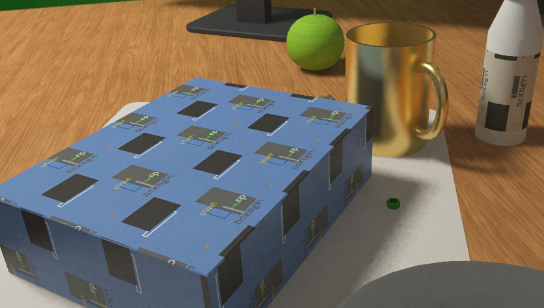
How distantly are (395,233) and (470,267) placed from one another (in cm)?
7.9

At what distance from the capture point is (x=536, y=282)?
0.346 meters

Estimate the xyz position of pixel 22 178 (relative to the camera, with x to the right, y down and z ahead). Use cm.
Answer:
(-17.6, 1.7, 39.5)

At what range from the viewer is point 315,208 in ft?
1.327

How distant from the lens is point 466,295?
0.347 m

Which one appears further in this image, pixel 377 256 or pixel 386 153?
pixel 386 153

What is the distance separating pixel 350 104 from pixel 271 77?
280mm

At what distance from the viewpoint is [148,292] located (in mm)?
327

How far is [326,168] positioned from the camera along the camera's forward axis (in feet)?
1.339

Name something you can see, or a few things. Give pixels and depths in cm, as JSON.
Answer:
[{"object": "mug", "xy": [396, 84], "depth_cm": 49.9}, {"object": "box", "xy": [187, 199], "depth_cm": 35.8}, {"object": "monitor", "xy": [251, 20], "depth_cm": 95.4}, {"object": "nut", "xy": [393, 203], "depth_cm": 45.6}]

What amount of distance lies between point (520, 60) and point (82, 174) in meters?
0.386

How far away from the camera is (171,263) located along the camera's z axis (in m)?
0.303

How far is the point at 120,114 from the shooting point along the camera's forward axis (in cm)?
65.9

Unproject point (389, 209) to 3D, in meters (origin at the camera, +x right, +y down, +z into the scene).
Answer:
(0.096, 0.045, 0.458)

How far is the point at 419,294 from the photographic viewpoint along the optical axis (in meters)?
0.347

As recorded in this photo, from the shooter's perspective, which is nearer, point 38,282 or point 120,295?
point 120,295

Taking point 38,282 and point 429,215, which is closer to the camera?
point 38,282

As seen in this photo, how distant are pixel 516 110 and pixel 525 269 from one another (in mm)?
219
